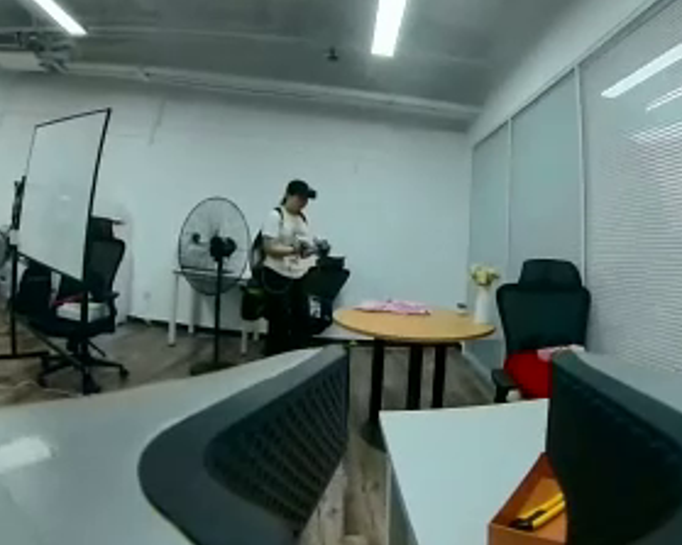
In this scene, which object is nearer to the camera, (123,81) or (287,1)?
(287,1)

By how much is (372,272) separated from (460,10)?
2.761m

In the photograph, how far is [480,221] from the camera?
3.389 metres

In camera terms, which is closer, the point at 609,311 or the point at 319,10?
the point at 609,311

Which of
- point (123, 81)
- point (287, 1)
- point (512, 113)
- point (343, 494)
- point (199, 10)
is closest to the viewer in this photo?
point (343, 494)

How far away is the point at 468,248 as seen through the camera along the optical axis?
12.358 feet

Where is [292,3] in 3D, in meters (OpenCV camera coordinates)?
(-0.667, -2.678, 3.272)

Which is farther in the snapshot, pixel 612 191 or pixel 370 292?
pixel 370 292

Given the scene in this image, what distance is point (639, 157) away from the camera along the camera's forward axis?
4.054ft

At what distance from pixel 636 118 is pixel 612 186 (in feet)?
1.204

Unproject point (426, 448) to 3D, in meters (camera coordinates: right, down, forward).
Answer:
(0.159, 0.373, 0.762)

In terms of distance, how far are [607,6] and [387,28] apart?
1583 mm

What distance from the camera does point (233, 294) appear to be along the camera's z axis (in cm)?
401.8

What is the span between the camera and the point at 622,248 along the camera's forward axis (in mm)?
1401

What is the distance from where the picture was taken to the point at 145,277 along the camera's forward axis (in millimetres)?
4139

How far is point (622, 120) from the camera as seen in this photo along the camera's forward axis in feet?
4.336

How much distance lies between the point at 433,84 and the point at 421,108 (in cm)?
60.6

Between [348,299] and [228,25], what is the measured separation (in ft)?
11.196

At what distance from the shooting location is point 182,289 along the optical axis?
4124mm

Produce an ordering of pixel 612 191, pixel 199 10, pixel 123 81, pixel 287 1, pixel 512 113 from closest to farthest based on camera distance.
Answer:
pixel 612 191, pixel 512 113, pixel 287 1, pixel 199 10, pixel 123 81

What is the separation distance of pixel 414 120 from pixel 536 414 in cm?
362.3

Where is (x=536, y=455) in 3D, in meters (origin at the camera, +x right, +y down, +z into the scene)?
(0.365, 0.394, 0.678)

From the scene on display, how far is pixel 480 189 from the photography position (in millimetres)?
3394
